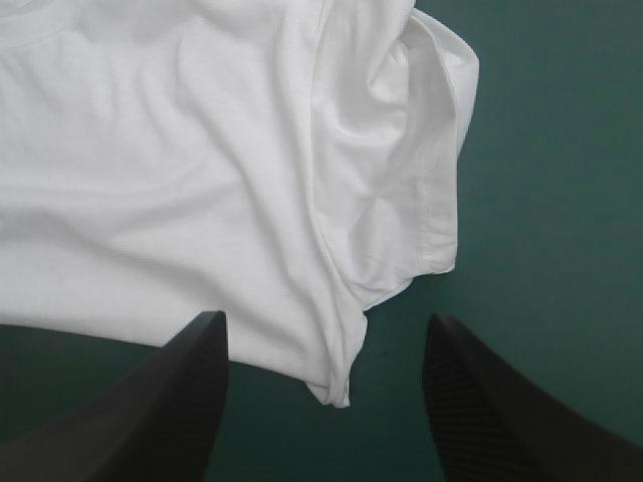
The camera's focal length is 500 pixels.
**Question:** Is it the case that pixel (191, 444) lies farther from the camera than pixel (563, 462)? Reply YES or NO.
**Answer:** YES

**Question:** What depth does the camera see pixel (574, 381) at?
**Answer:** The range from the camera to pixel (574, 381) is 28.7 cm.

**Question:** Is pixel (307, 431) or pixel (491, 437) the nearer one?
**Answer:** Checking pixel (307, 431) against pixel (491, 437), the one with less depth is pixel (491, 437).

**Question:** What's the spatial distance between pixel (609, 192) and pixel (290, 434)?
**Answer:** The straight-line distance between pixel (609, 192) and pixel (290, 434) is 23.8 cm.

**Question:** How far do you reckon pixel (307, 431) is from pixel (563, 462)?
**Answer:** Measured point to point, pixel (307, 431) and pixel (563, 462) are 26.9 cm apart.

